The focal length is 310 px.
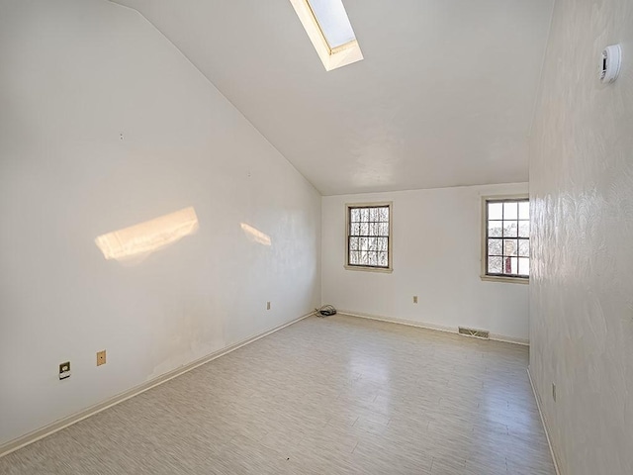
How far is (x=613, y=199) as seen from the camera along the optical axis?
1044 millimetres

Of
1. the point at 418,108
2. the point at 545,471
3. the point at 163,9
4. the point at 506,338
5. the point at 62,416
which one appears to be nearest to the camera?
the point at 545,471

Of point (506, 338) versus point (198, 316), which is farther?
point (506, 338)

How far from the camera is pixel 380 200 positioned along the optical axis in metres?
5.16

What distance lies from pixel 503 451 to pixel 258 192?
355 cm

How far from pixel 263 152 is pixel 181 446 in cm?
336

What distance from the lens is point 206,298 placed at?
11.3 feet

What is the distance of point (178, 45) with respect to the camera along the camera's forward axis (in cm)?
308

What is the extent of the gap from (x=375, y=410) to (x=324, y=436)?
52 centimetres

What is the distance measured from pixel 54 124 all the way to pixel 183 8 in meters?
1.46

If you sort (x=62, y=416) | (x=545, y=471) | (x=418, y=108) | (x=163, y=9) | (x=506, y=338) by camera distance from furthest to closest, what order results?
(x=506, y=338) → (x=418, y=108) → (x=163, y=9) → (x=62, y=416) → (x=545, y=471)

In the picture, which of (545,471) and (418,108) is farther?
(418,108)

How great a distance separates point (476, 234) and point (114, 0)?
4716 millimetres

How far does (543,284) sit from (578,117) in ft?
4.53

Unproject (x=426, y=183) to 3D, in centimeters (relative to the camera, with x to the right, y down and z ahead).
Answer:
(163, -80, 461)

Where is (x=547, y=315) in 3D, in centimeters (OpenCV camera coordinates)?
(165, 55, 222)

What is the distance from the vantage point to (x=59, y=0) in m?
2.27

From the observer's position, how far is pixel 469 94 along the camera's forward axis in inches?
118

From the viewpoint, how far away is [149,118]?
287 centimetres

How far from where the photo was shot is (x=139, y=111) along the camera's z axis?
2785 millimetres

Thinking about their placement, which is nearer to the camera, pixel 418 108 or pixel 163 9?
pixel 163 9

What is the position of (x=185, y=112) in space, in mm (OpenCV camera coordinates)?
(-1341, -1280, 3184)

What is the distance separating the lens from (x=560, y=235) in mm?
1812
